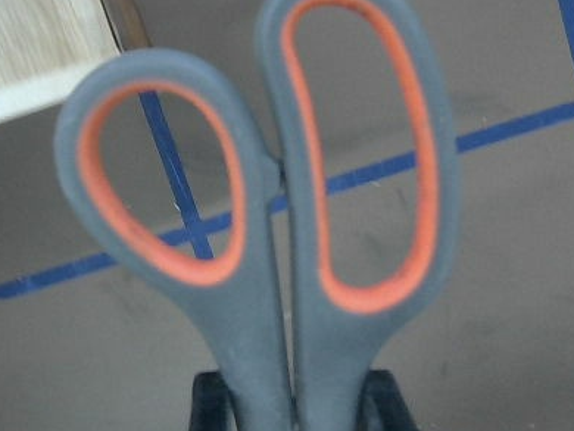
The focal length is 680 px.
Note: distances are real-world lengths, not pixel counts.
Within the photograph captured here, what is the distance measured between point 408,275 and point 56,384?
1.041ft

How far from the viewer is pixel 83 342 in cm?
40.0

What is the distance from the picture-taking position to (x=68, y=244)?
0.385 metres

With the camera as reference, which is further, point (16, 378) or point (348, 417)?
point (16, 378)

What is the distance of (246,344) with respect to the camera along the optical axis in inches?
5.55

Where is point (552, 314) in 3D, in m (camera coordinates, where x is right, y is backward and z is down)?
(0.155, -0.417, 0.057)

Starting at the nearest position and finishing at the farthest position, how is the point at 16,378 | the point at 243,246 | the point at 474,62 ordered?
the point at 243,246 → the point at 474,62 → the point at 16,378

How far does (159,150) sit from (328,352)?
0.839 feet

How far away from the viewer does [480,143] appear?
38.8cm

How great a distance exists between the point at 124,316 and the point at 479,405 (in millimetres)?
218

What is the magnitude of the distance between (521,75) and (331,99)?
0.345 ft

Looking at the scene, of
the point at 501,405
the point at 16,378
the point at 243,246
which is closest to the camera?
the point at 243,246

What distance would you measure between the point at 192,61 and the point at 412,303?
0.066 meters

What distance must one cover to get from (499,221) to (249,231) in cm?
29.4

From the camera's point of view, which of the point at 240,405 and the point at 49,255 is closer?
the point at 240,405

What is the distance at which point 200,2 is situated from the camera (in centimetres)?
35.8

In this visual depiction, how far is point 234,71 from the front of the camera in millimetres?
369

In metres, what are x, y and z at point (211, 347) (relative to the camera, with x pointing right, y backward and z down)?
(-0.016, -0.145, 0.028)

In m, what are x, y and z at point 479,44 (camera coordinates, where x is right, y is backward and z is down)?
(0.105, -0.375, -0.093)

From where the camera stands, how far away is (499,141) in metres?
0.389

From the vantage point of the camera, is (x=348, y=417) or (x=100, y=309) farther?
(x=100, y=309)

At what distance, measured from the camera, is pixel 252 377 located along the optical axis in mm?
143

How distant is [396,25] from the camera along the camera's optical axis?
0.218 metres
